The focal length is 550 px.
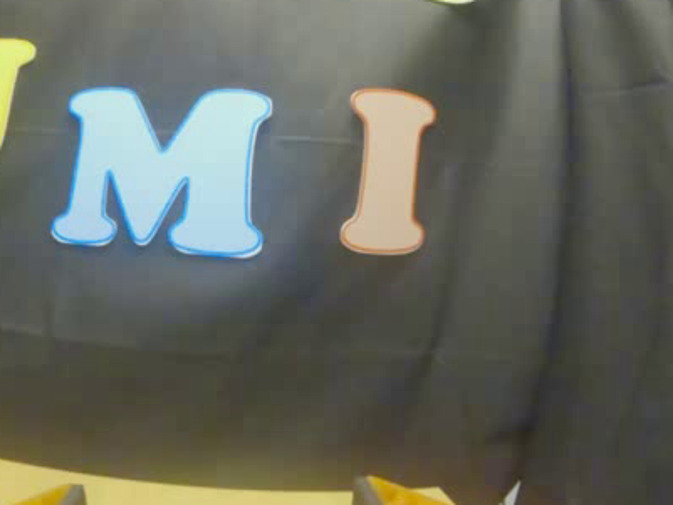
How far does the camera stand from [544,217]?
88.6cm

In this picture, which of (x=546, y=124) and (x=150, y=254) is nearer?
(x=150, y=254)

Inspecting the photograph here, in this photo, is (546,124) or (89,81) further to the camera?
(546,124)

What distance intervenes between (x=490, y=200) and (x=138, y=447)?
0.726 m

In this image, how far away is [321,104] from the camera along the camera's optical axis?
829mm

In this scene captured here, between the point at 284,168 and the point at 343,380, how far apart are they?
385mm

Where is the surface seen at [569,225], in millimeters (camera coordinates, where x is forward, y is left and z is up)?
(877, -414, 50)

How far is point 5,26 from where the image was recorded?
715mm

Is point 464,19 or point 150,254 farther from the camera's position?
point 464,19

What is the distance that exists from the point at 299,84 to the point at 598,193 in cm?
54.4

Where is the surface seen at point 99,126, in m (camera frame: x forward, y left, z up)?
(0.752, 0.362, 0.226)

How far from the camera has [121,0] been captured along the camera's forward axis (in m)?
0.764

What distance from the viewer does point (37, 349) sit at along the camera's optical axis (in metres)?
0.715

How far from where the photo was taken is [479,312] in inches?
33.90

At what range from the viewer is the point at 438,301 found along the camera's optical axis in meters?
0.861

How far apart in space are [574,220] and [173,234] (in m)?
0.670

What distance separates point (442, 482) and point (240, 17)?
96.6 centimetres

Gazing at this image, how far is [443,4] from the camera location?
0.890 m

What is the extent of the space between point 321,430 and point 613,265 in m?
0.556

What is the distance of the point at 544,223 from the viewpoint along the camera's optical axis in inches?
34.88

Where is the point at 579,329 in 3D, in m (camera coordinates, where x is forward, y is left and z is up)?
(0.818, -0.411, -0.142)
